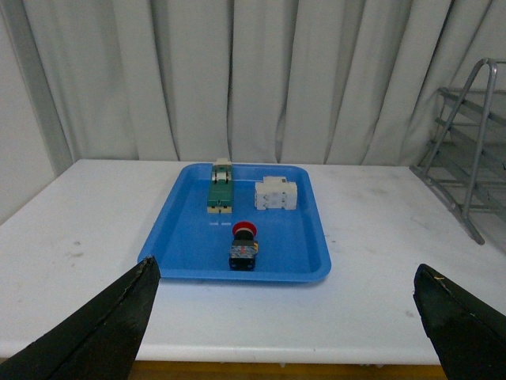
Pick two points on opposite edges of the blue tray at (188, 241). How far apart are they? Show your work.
Actual size ~ 26.3 cm
Edge pixels: (156, 219), (320, 225)
Size in the image = sqrt((320 - 156)**2 + (225 - 219)**2) = 164 px
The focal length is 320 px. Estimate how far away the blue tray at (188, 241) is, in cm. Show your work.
Depth = focal length * actual size / size in the image = 320 * 26.3 / 164 = 51.3 cm
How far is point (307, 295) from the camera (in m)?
0.42
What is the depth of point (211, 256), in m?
0.48
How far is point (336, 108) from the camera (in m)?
0.67
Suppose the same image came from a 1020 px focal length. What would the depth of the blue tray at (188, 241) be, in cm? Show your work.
Depth = focal length * actual size / size in the image = 1020 * 26.3 / 164 = 163.6 cm
